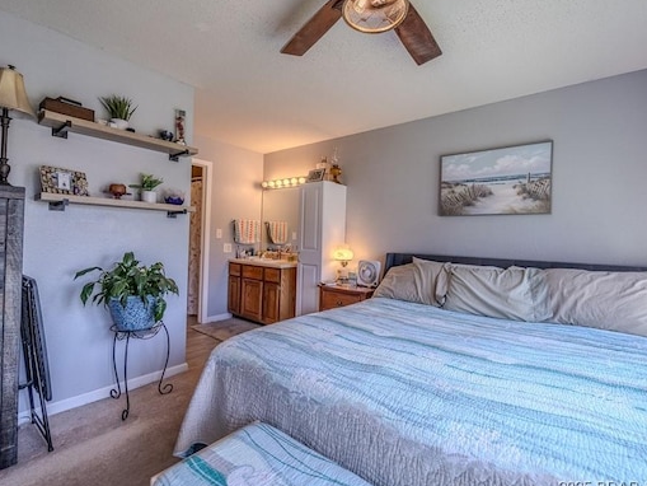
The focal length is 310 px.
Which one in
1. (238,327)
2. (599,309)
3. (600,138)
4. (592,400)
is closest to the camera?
(592,400)

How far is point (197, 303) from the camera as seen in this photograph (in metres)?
4.62

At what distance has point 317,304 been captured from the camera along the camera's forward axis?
377 cm

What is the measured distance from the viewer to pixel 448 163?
307 centimetres

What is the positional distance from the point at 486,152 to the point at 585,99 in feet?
2.60

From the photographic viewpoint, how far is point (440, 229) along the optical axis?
316 centimetres

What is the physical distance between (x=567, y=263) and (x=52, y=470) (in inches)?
141

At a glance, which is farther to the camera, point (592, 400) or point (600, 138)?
point (600, 138)

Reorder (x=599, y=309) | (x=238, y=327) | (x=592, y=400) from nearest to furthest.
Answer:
(x=592, y=400) < (x=599, y=309) < (x=238, y=327)

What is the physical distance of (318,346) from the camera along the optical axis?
152 centimetres

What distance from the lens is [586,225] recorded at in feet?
7.92

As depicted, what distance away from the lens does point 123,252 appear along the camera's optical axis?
2485 mm

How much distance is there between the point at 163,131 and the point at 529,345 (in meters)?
3.02

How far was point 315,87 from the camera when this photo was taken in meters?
2.68

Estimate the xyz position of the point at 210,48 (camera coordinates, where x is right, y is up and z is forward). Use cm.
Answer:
(-80, 139, 220)

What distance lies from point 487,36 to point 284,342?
2.24 meters

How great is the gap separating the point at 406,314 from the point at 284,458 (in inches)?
55.9

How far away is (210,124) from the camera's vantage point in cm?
370

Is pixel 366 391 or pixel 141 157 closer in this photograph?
pixel 366 391

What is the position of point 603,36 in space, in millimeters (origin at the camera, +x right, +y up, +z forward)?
(1768, 1306, 1852)

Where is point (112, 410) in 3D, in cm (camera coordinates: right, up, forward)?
(-147, -116, 227)

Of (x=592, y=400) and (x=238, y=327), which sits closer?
(x=592, y=400)

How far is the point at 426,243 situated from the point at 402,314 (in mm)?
1250
